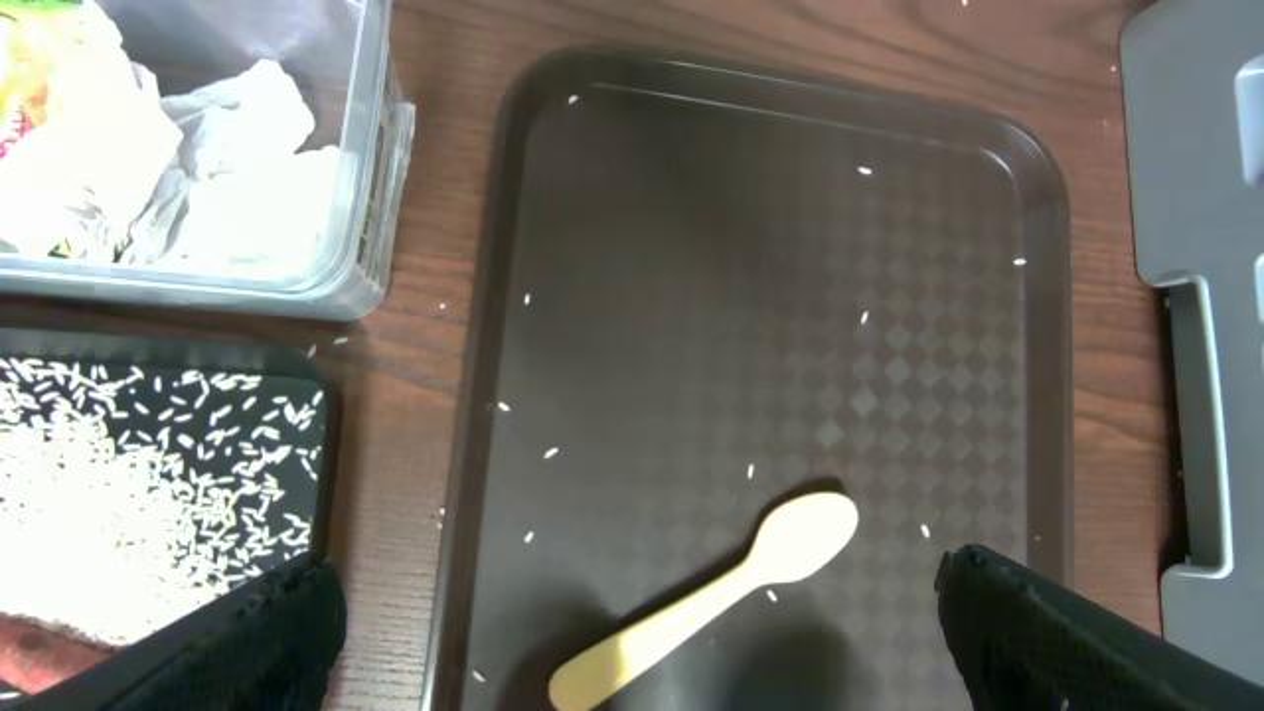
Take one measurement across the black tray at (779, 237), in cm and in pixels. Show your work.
Physical size ≈ 30.4 cm
Edge pixels: (466, 374), (1067, 439)
Size in pixels = √((1067 − 466)² + (439 − 374)²) = 605 px
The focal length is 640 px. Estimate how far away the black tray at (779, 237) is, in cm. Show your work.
Depth = focal length × physical size ÷ size in pixels = 640 × 30.4 ÷ 605 = 32.2 cm
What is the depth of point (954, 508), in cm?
32.1
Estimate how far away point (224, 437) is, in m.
0.275
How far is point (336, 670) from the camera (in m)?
0.273
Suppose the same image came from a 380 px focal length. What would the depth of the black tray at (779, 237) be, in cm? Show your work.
Depth = focal length × physical size ÷ size in pixels = 380 × 30.4 ÷ 605 = 19.1 cm
